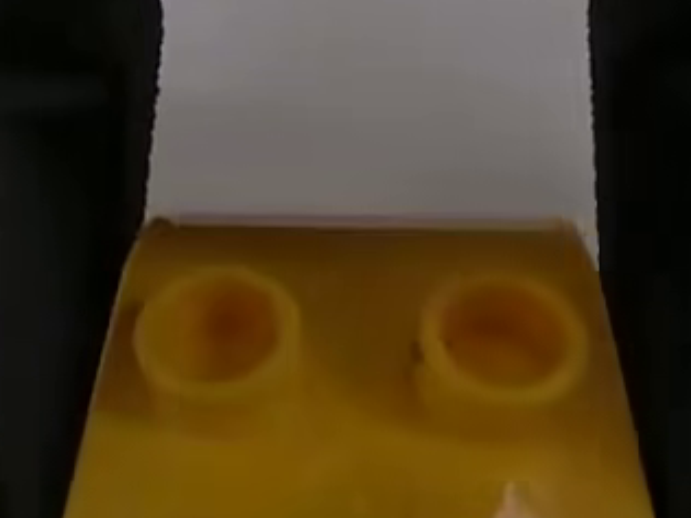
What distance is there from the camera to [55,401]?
7.2 cm

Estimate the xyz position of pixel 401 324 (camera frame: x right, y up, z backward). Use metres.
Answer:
(0.004, -0.005, -0.064)

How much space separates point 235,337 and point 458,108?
0.10 m

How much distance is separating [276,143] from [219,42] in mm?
30

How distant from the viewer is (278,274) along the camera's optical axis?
68 millimetres

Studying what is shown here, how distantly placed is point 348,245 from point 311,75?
96mm

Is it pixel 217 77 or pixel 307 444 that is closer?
pixel 307 444

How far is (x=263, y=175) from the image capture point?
5.61 inches

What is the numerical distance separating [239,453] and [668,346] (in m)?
0.03

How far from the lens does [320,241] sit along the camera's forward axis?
7.0 centimetres

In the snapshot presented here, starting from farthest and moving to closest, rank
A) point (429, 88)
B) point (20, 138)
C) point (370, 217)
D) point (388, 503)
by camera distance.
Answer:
1. point (429, 88)
2. point (370, 217)
3. point (20, 138)
4. point (388, 503)

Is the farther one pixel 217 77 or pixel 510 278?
pixel 217 77

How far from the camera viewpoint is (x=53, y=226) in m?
0.08

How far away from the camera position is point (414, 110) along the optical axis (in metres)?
0.15

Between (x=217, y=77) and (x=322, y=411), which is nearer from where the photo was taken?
(x=322, y=411)

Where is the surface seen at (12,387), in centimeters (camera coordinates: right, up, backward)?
(-2.8, -1.1, -7.3)

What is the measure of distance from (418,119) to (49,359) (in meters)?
0.09

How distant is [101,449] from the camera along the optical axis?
6.1cm

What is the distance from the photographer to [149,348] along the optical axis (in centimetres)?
6.2

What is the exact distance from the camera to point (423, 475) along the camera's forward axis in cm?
5.7

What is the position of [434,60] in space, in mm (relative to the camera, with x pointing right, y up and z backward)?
(17, 38, -163)

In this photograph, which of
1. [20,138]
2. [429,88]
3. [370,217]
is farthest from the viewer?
[429,88]
